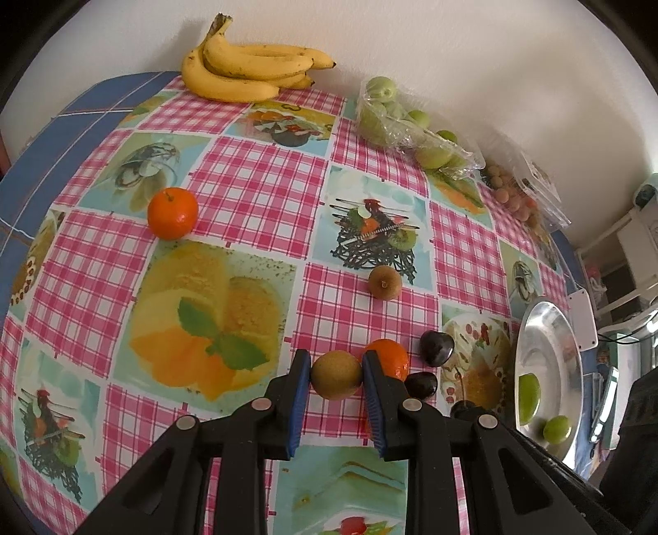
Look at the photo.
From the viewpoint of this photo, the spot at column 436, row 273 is 22.7 cm away.
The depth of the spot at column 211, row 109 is 22.8 cm.
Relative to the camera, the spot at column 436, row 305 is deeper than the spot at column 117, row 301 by 8.1 cm.
